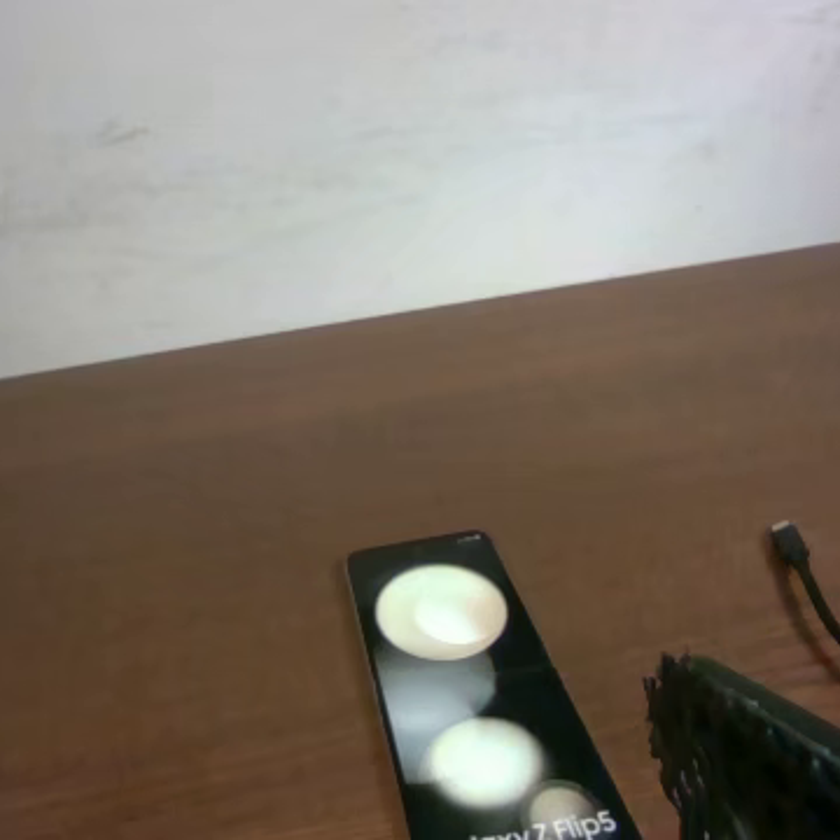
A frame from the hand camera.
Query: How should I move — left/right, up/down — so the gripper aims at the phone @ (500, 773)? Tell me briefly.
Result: About 6.3 cm to the right and 15.1 cm down.
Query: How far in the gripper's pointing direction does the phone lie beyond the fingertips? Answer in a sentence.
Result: It's 10.9 cm.
